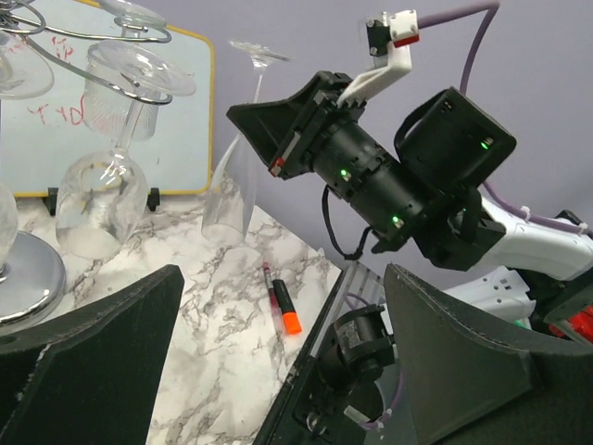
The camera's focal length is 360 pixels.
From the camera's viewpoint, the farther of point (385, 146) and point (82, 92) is point (385, 146).
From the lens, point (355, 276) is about eight hundred millimetres away.
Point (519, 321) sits four hundred seventy millimetres from the camera.
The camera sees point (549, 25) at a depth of five hundred twenty-eight millimetres.
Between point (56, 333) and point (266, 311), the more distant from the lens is point (266, 311).
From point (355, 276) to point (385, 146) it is two hundred eighty-eight millimetres.
